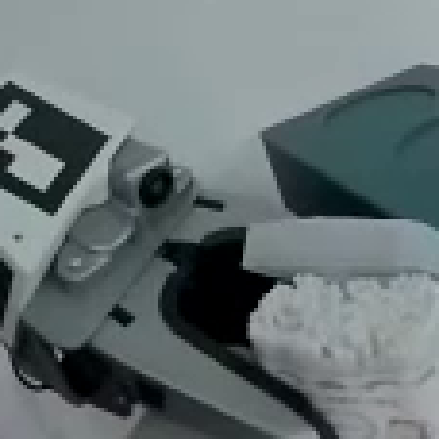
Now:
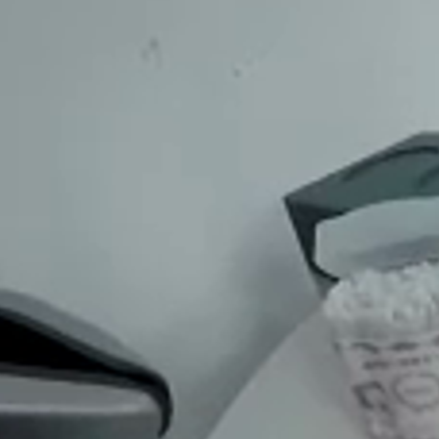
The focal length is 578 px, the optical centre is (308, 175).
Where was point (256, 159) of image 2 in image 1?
[247, 86]
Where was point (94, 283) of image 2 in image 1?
hidden
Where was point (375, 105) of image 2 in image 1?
[372, 35]
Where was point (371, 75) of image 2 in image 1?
[370, 0]
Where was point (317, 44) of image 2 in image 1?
out of view
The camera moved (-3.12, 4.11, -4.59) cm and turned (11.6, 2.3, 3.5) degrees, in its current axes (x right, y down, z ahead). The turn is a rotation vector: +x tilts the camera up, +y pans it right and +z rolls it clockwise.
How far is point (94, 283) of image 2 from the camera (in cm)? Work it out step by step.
In image 1: hidden, so can't triangulate
Depth ≈ 40.8 cm
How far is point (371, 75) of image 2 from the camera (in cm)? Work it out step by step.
In image 1: (370, 0)
Lens distortion: too large to triangulate
Depth ≈ 50.4 cm
